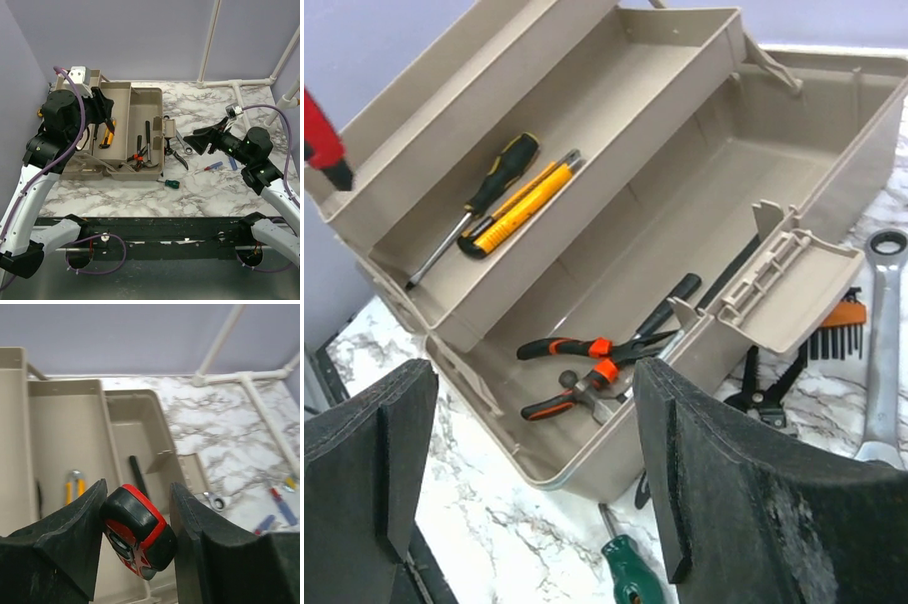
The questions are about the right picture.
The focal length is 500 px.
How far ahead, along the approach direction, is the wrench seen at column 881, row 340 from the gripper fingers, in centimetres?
13.6

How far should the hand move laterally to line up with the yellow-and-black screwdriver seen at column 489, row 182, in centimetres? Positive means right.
-5.7

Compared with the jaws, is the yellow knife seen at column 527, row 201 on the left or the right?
left

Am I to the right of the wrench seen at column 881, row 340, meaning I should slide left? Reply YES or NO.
NO

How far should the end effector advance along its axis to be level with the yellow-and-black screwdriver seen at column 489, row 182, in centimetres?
33.1

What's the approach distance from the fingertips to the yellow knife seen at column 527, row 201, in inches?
11.1

